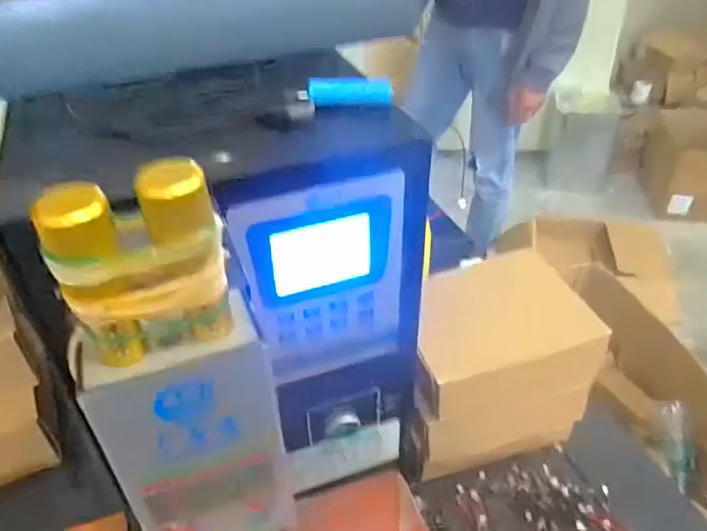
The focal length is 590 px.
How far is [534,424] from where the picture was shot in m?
0.54

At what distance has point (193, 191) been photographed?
0.617 feet

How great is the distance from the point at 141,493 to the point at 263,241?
0.496 feet

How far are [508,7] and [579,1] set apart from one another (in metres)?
0.18

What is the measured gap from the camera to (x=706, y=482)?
0.96 metres

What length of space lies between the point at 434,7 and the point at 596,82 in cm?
92.9

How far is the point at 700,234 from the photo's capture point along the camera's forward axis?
200.6 centimetres

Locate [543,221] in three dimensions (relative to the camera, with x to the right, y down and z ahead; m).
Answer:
(0.535, -0.124, 1.676)

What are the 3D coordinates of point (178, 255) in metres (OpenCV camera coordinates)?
(-0.059, -0.003, 0.195)

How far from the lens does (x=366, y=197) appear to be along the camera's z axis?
34.8 cm

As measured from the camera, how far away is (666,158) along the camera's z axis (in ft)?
6.71

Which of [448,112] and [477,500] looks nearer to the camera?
[477,500]

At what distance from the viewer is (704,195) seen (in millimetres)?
1974

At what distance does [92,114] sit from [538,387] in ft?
1.34

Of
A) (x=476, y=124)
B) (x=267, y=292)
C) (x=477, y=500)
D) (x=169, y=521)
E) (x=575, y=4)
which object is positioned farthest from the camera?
(x=476, y=124)

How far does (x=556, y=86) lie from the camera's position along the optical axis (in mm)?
2219

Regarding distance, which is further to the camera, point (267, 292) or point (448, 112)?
point (448, 112)

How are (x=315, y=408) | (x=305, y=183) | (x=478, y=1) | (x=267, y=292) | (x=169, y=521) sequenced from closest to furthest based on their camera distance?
(x=169, y=521)
(x=305, y=183)
(x=267, y=292)
(x=315, y=408)
(x=478, y=1)

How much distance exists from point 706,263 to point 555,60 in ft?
3.66

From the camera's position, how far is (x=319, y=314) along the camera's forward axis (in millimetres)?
390

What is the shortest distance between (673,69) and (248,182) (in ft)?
8.08

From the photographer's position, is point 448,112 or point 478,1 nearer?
point 478,1

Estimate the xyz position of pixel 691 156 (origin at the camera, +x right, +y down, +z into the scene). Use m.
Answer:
(1.107, -0.358, 1.962)
